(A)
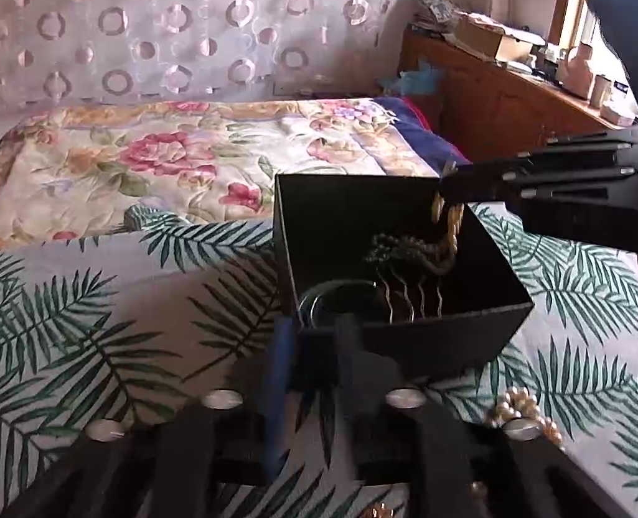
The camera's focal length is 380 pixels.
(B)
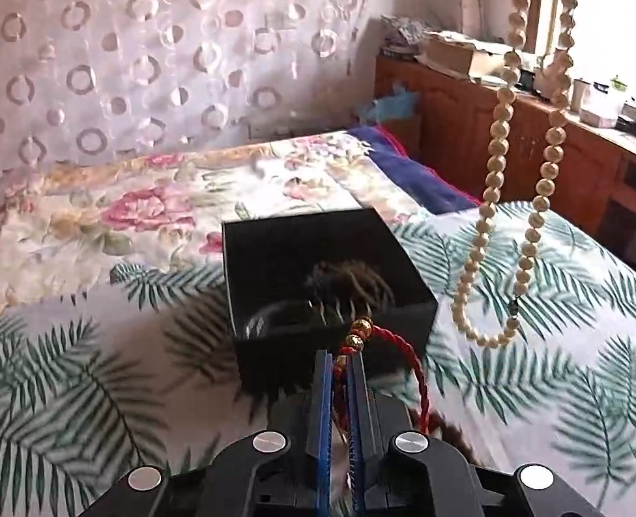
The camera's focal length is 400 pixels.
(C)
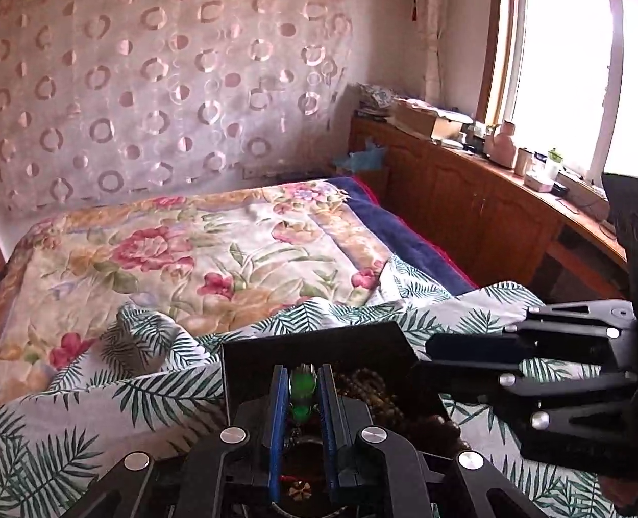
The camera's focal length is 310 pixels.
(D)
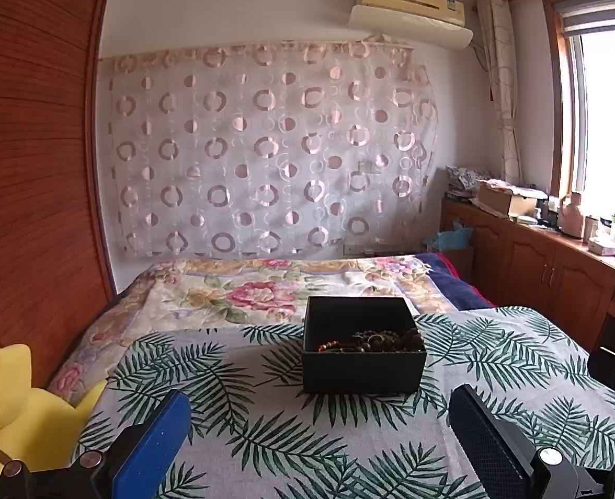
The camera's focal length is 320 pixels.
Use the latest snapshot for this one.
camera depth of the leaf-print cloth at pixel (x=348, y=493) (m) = 0.200
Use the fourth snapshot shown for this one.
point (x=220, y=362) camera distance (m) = 0.376
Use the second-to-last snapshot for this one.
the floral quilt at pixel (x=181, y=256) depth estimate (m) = 0.845
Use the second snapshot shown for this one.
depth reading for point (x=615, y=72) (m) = 1.312
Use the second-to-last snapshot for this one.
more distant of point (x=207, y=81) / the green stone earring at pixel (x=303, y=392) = point (x=207, y=81)
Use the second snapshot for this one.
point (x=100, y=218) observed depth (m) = 0.977
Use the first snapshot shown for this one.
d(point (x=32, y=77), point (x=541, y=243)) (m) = 2.126
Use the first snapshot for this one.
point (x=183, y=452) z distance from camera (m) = 0.063
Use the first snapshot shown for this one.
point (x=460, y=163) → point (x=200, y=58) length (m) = 1.382
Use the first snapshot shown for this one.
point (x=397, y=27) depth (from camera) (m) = 1.878
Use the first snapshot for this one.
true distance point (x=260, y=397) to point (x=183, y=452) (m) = 0.024
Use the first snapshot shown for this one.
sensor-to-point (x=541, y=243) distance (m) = 0.322
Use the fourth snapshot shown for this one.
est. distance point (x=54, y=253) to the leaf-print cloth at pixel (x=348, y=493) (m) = 1.077
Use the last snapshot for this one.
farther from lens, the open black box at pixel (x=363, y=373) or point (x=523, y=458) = open black box at pixel (x=363, y=373)
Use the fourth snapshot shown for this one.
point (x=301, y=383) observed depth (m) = 0.337
